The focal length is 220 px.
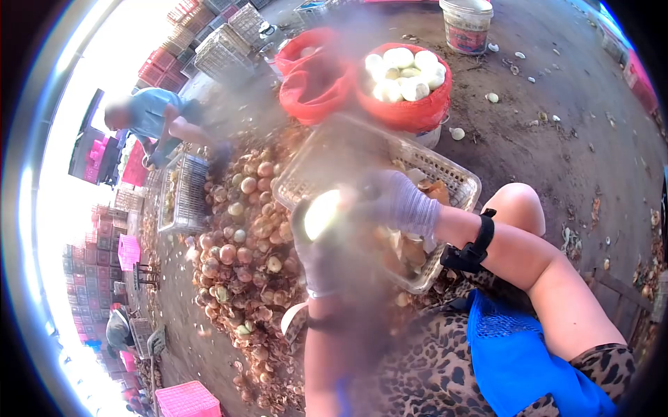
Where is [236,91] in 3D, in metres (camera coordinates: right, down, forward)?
(-1.038, -1.112, 1.466)

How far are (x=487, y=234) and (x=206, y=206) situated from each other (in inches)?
56.48

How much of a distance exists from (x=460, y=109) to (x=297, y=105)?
74.1cm

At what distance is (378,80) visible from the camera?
544 millimetres

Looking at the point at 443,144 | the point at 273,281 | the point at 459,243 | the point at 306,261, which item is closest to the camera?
the point at 459,243

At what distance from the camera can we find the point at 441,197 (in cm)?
64.5

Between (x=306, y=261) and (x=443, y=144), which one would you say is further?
(x=443, y=144)

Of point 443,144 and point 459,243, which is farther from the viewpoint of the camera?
point 443,144

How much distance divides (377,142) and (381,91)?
20.9 cm

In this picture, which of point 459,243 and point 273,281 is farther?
point 273,281

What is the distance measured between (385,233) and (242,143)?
112.0 cm

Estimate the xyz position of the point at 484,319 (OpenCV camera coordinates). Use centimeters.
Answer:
(18.3, 14.5, 23.0)

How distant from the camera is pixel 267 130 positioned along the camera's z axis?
1129 mm

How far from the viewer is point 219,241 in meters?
0.93

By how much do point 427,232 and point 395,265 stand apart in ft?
1.32

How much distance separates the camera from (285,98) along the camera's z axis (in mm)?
641

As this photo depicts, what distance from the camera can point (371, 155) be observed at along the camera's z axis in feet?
2.48

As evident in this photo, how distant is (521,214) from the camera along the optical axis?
10.90 inches

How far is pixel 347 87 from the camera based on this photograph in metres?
0.57

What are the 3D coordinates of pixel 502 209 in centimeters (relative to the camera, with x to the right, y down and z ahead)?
(25.7, -1.0, 30.1)

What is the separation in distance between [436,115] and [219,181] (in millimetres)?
1260

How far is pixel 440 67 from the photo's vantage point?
46.8 centimetres

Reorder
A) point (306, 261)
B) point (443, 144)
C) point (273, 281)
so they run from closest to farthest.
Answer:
point (306, 261) → point (443, 144) → point (273, 281)
